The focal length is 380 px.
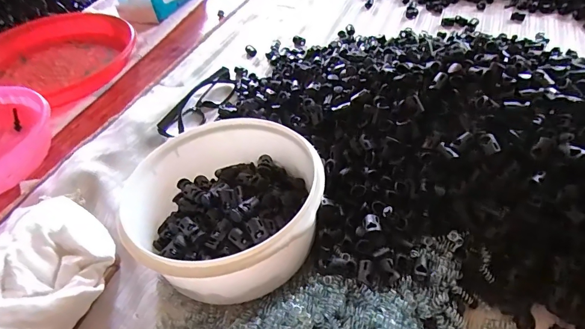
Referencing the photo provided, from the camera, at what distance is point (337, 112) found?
37.0 cm

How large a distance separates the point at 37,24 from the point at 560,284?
0.972m

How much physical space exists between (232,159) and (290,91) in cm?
10.5

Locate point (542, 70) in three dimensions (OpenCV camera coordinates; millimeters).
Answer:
(223, -83, 341)

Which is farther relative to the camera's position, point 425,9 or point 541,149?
point 425,9

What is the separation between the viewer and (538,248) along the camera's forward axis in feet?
0.957

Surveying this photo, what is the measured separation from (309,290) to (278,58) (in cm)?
37.5

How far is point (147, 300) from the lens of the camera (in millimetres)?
328

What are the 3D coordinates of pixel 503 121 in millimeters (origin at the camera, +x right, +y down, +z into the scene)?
(174, -35, 315)

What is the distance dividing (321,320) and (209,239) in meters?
0.109

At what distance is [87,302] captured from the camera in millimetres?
301

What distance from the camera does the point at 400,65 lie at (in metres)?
0.371

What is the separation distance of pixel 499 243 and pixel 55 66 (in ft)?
2.173

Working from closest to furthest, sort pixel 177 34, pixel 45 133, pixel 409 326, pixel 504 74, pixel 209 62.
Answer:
1. pixel 409 326
2. pixel 504 74
3. pixel 45 133
4. pixel 209 62
5. pixel 177 34

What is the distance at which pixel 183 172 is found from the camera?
14.66 inches

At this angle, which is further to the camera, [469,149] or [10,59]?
[10,59]

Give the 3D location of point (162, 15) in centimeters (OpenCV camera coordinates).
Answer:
(-23.4, -26.6, 68.7)

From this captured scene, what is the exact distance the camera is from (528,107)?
31.7 centimetres

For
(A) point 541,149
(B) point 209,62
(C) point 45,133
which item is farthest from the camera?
(B) point 209,62

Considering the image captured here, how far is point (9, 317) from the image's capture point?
270 millimetres

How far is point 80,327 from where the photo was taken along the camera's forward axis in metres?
0.322

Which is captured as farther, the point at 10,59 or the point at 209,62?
the point at 10,59

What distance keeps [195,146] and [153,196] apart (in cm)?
6.1
